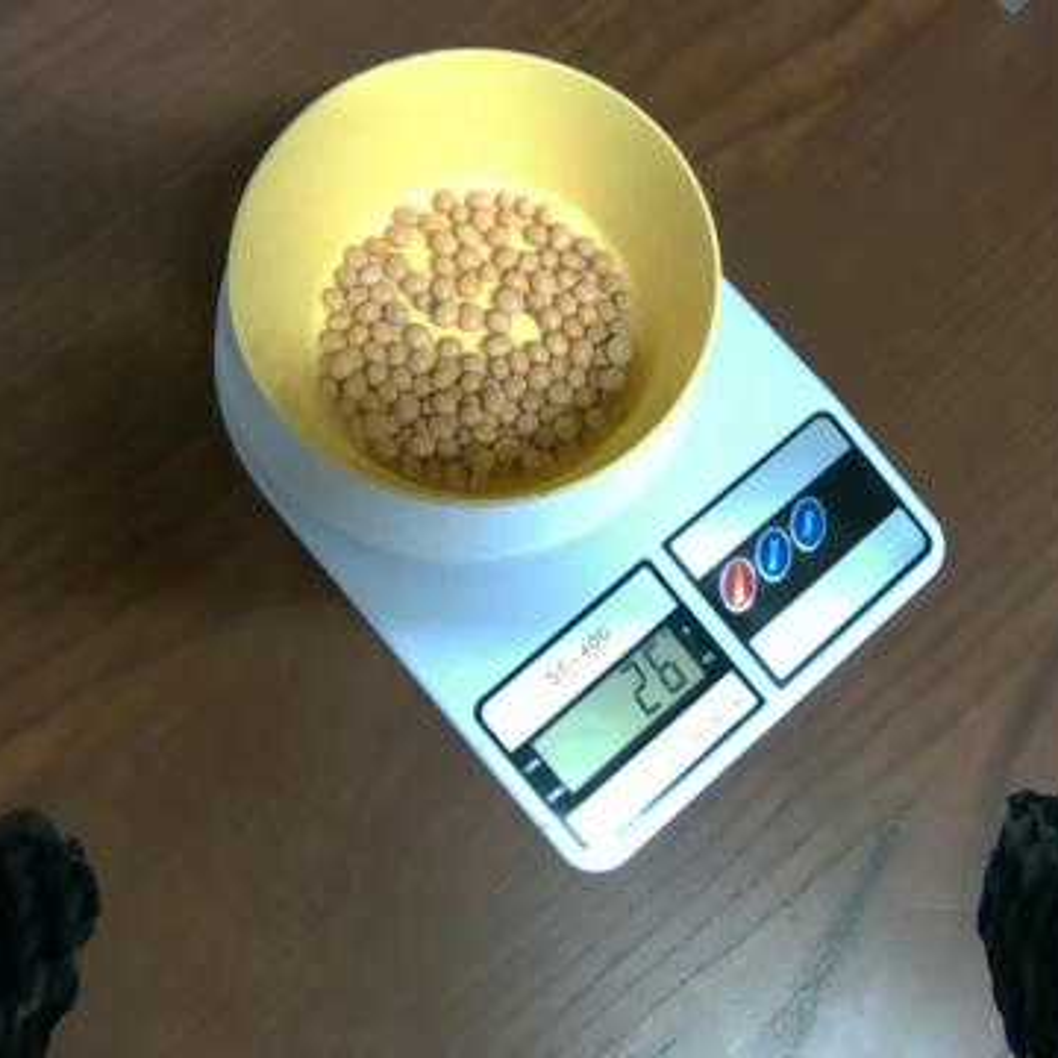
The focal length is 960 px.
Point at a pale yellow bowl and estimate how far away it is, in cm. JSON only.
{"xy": [454, 119], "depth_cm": 25.6}
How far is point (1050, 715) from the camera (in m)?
0.30
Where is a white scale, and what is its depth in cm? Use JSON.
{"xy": [615, 618], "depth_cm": 27.7}
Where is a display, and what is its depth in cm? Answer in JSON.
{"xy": [656, 674], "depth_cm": 27.7}
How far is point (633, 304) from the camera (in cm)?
27.3
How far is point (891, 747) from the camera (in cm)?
29.4
